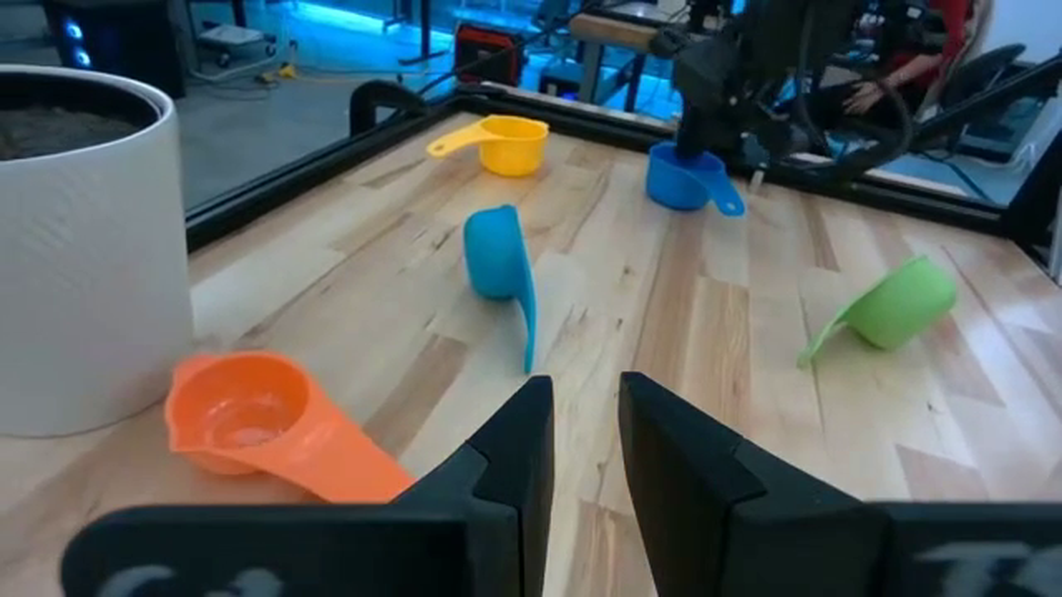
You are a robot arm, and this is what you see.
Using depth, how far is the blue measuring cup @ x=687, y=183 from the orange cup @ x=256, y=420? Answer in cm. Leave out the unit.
45.8
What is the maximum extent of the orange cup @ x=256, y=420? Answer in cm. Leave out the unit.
9.6
